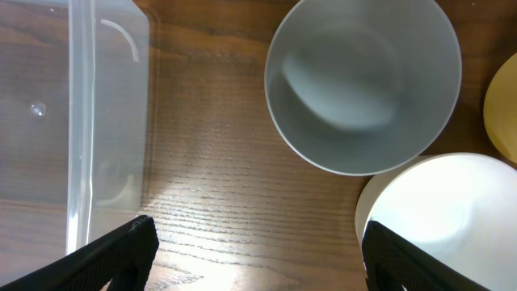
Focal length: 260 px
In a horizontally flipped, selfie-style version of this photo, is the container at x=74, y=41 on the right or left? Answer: right
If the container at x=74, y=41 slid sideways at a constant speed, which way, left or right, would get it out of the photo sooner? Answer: left
